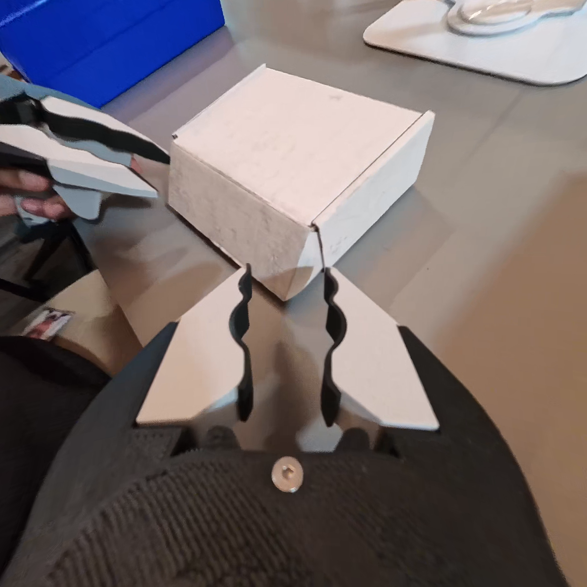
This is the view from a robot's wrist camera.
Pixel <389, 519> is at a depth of 0.045 metres.
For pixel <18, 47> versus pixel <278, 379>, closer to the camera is pixel <278, 379>.
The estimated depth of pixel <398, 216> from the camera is 0.198 metres.
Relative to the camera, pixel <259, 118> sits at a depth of 0.191 metres.
